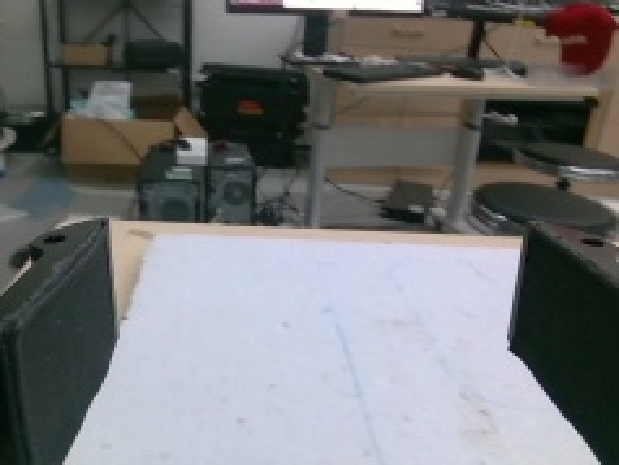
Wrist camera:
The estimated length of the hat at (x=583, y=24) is 20 cm.
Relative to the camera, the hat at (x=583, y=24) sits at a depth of 162 cm.
